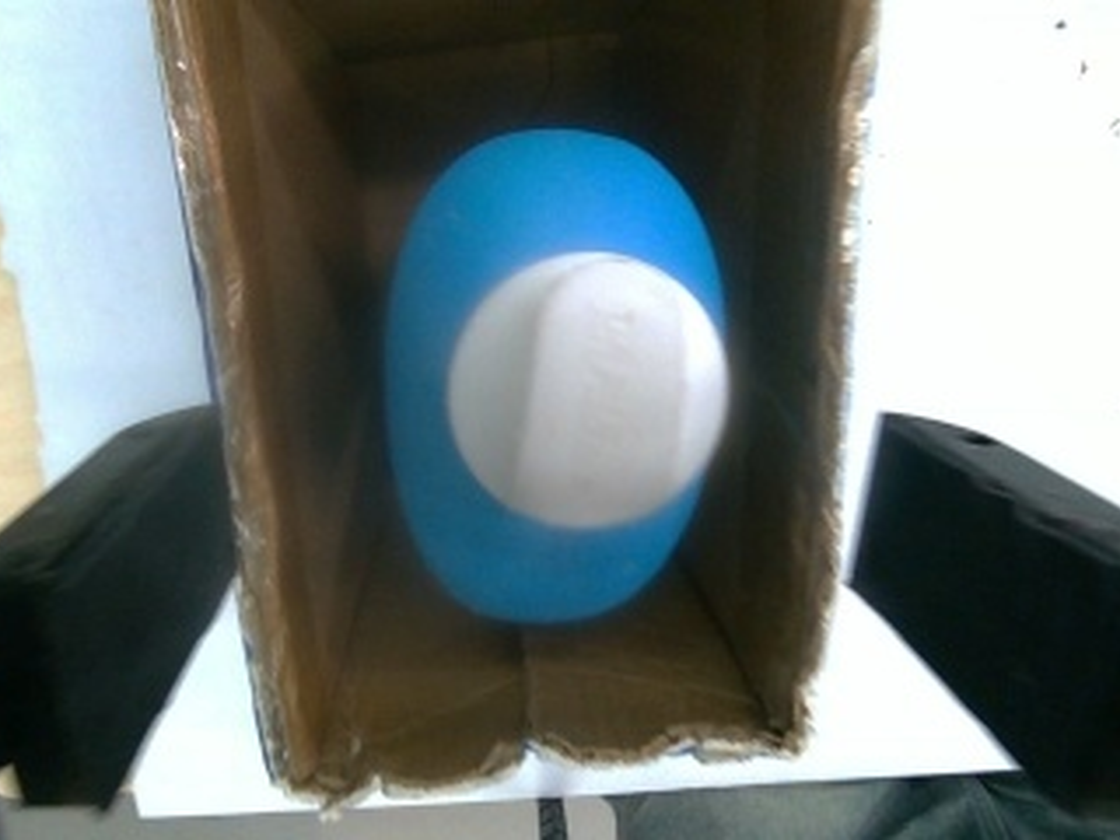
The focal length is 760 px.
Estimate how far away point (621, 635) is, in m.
0.16
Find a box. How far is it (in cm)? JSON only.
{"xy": [362, 694], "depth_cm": 15.3}
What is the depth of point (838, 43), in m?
0.11
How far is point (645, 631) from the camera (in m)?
0.16
